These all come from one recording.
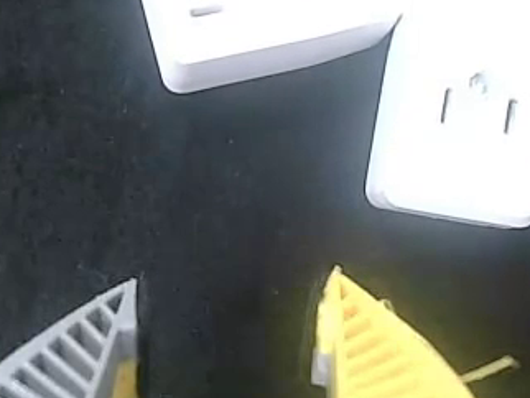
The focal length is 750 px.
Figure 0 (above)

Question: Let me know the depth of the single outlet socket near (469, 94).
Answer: The single outlet socket near (469, 94) lies at roughly 5.4 inches from the camera.

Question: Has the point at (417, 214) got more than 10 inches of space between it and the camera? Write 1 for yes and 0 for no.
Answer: 0

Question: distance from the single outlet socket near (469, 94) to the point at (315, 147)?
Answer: Between the single outlet socket near (469, 94) and the point at (315, 147), the distance is 1.3 inches.

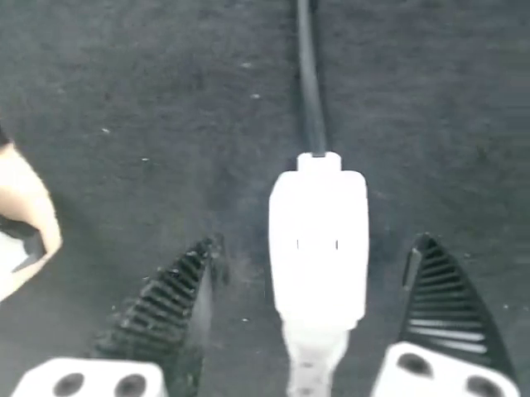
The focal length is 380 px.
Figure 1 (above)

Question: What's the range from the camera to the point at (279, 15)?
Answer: The depth at the point at (279, 15) is 4.1 inches.

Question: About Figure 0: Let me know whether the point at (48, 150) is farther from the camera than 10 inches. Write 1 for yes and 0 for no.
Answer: 0

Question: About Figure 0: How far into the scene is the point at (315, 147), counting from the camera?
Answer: The picture puts the point at (315, 147) at a depth of 6.1 inches.

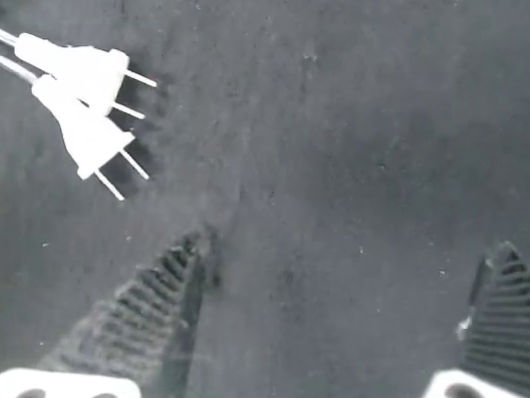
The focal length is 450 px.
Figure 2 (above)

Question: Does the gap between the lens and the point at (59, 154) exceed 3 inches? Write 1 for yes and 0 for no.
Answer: 1

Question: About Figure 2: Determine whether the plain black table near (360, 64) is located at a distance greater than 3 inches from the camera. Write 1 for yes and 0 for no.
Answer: 1

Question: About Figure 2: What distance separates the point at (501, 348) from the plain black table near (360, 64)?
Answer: Taking depth into account, the point at (501, 348) and the plain black table near (360, 64) are 4.4 inches apart.

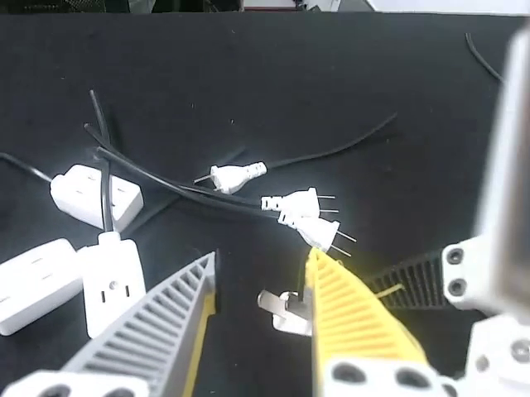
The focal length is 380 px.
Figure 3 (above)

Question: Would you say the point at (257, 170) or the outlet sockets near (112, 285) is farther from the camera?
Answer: For the point at (257, 170) versus the outlet sockets near (112, 285), the deeper object is the point at (257, 170).

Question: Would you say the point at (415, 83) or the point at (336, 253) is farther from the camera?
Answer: Of the point at (415, 83) and the point at (336, 253), the one with the larger depth is the point at (415, 83).

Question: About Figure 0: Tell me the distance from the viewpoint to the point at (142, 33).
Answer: Judging by eye, the point at (142, 33) is 6.2 inches from the camera.

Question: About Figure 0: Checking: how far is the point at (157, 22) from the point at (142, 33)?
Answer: The straight-line distance between the point at (157, 22) and the point at (142, 33) is 0.9 inches.

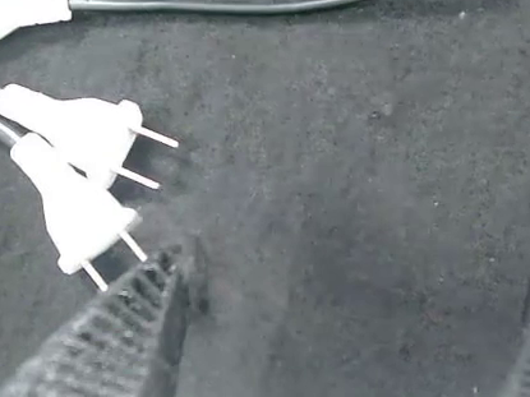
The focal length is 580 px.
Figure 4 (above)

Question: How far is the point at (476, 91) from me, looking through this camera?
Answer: In camera coordinates, the point at (476, 91) has a depth of 6.4 inches.

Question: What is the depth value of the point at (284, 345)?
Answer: The camera is separated from the point at (284, 345) by 6.1 inches.

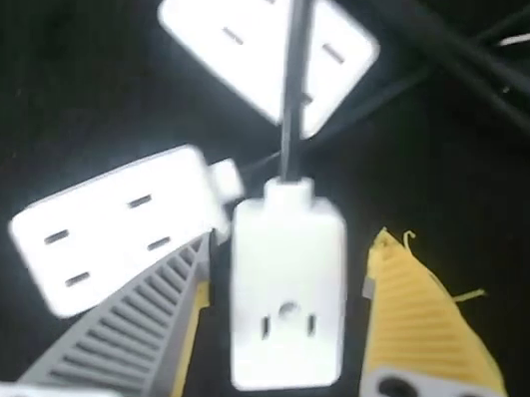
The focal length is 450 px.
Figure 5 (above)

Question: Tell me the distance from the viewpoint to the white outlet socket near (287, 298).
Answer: The distance from the camera to the white outlet socket near (287, 298) is 4.3 inches.

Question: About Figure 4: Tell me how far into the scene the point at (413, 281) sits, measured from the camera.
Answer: The distance between the lens and the point at (413, 281) is 6.2 inches.

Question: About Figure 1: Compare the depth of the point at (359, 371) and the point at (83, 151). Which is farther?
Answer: Seen from the camera, of the point at (359, 371) and the point at (83, 151) the further one is the point at (359, 371).

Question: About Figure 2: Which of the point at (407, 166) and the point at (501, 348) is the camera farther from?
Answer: Depth comparison of the point at (407, 166) and the point at (501, 348): the farther is the point at (407, 166).

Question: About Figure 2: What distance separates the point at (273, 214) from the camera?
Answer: The distance from the camera to the point at (273, 214) is 7.1 inches.

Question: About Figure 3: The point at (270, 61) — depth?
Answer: The depth at the point at (270, 61) is 14.2 inches.

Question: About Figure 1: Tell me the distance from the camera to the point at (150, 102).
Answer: Relative to the camera, the point at (150, 102) sits at a depth of 4.8 inches.

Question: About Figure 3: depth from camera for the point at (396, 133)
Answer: The distance between the lens and the point at (396, 133) is 12.7 inches.

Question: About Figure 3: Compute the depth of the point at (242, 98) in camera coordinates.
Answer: The point at (242, 98) is at a depth of 12.8 inches.

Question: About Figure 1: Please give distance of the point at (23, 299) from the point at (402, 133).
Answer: The vector from the point at (23, 299) to the point at (402, 133) has a length of 7.0 inches.

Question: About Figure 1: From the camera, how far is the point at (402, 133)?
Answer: The depth of the point at (402, 133) is 4.5 inches.

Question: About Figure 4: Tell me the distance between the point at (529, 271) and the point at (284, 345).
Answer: The distance separating the point at (529, 271) and the point at (284, 345) is roughly 2.7 inches.

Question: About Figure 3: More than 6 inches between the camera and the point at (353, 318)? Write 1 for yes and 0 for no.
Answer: 0

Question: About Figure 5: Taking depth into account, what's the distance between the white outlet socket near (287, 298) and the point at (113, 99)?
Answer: The point at (113, 99) lies at a distance from the white outlet socket near (287, 298) of about 2.7 inches.

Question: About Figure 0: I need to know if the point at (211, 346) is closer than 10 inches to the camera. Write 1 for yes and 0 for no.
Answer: 1

